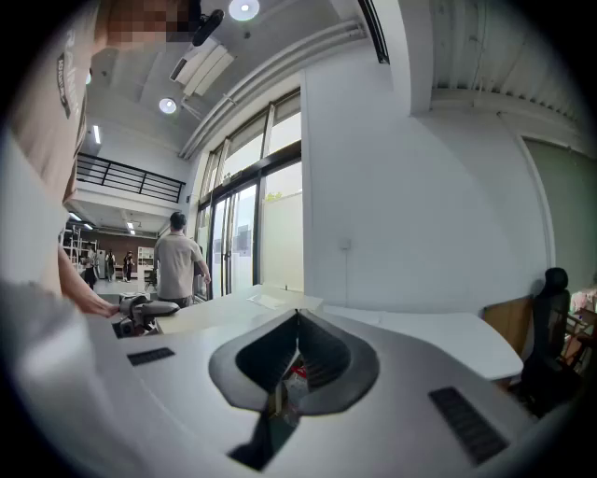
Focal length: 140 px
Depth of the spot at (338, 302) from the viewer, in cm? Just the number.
106.3

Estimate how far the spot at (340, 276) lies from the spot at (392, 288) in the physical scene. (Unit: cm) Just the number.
40.3

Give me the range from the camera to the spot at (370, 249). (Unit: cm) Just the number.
98.6

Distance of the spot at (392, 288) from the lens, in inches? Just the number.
34.4

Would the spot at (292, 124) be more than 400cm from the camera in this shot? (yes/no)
No

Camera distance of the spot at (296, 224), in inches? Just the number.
68.2

